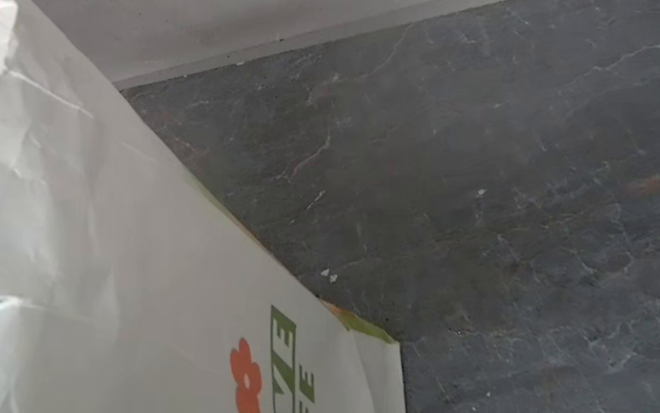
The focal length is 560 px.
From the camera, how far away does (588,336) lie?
12.08 inches

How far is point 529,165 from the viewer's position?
36.4 cm

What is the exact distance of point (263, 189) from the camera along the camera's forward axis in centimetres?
43.4

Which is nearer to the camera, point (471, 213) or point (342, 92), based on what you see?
point (471, 213)

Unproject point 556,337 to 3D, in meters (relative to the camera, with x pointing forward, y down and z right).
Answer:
(0.312, 0.063, 0.115)

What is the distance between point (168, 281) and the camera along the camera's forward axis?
6.16 inches

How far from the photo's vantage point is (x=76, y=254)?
0.128 metres

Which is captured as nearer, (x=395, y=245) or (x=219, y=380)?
(x=219, y=380)

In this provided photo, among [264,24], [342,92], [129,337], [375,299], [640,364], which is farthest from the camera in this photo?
[264,24]

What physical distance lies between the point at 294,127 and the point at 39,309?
350 mm

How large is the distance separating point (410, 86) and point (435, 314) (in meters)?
0.170

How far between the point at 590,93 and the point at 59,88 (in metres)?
0.333

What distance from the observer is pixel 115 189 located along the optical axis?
14.7cm

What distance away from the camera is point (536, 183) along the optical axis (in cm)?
35.7

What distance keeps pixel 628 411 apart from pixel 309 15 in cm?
37.8

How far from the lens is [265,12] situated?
51.6cm

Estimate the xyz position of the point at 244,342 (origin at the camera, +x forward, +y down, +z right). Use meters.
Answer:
(0.187, 0.042, -0.030)

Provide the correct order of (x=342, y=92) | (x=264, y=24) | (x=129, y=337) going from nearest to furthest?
(x=129, y=337) < (x=342, y=92) < (x=264, y=24)

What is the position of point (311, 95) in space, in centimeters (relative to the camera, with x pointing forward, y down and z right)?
(46.5, -8.7, -1.9)

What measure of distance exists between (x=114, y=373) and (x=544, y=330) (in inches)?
9.78

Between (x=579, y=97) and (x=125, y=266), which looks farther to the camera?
(x=579, y=97)

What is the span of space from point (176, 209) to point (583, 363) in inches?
9.00

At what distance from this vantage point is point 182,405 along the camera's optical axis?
0.148m
